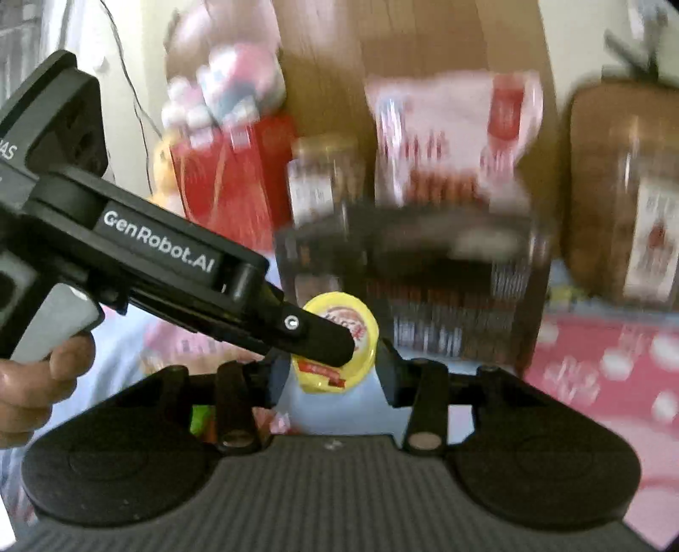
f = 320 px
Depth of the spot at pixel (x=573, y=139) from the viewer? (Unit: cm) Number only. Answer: 27.4
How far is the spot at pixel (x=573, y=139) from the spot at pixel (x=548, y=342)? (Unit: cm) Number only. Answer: 26.6
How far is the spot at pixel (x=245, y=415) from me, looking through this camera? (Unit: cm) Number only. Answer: 6.6
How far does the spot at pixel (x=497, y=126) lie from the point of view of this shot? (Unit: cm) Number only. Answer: 29.9
